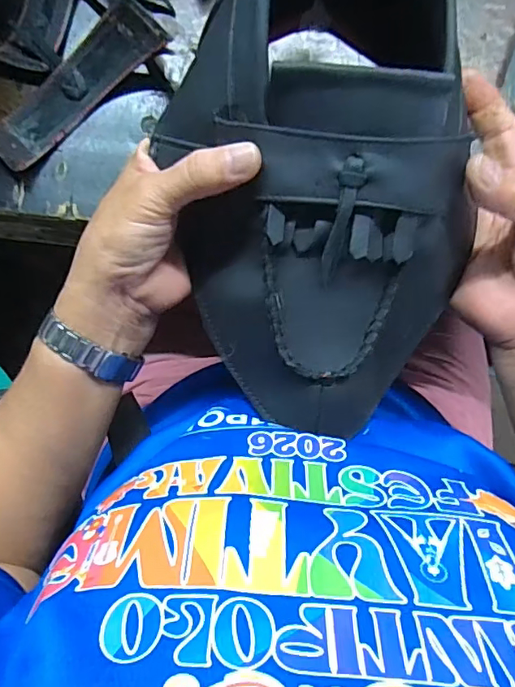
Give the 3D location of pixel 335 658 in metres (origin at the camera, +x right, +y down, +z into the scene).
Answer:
(0.026, 0.104, 0.162)

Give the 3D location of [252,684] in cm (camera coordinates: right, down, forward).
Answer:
(-0.2, 10.8, 15.4)

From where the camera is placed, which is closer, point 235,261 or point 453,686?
point 453,686

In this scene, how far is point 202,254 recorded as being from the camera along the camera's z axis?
0.981 feet

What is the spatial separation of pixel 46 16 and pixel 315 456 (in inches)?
12.87

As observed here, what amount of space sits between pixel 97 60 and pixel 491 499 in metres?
0.343

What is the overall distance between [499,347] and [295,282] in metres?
0.126

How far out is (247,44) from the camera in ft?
0.815

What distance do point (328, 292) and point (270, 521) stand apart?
128 mm

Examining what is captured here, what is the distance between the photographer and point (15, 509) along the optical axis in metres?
0.297

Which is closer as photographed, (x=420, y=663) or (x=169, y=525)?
(x=420, y=663)

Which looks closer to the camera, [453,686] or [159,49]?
[453,686]

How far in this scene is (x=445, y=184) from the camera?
26.7 centimetres

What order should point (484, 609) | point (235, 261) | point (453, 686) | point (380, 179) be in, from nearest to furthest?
point (453, 686) < point (484, 609) < point (380, 179) < point (235, 261)

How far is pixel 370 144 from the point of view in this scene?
252 mm

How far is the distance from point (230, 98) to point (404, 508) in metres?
0.206

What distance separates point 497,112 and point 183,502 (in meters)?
0.280

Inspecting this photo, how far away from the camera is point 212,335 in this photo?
30.9cm

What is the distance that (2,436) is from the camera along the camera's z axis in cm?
29.9

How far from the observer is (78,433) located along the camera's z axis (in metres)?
0.304

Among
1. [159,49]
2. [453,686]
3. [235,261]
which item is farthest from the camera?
[159,49]

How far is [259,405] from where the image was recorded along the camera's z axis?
305mm

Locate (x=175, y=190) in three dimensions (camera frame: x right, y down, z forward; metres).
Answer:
(-0.041, -0.074, 0.262)
